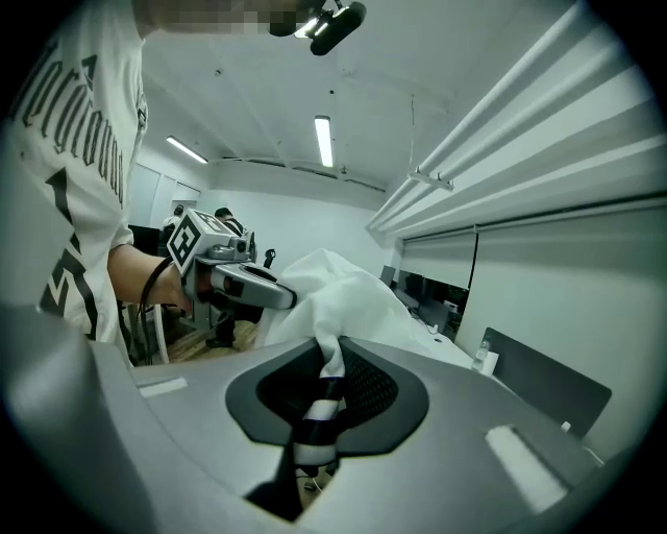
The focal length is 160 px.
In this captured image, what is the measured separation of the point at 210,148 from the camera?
295.7cm

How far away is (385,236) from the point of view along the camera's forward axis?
376.2 cm

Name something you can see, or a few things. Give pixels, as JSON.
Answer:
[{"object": "small clear bottle", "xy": [482, 357]}, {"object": "garment", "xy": [343, 293]}]

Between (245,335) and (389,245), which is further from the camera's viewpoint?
(389,245)

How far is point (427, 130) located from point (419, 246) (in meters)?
1.83

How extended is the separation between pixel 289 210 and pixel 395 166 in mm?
2692

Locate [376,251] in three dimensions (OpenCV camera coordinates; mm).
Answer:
(1065, -359, 3813)

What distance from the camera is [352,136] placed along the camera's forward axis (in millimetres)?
2336

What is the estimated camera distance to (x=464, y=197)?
1.13 m

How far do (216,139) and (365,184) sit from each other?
4009mm

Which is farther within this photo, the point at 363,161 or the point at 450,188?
the point at 363,161

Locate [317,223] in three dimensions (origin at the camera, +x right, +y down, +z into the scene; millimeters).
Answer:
(-408, -1055, 3798)

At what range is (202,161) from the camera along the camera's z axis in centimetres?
268.7

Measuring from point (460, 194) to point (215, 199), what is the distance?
17.714ft

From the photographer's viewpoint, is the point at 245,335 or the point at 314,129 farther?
the point at 314,129

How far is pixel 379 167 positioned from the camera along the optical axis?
3.09 m

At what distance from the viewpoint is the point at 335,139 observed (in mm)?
2513

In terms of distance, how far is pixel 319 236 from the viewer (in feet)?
12.44
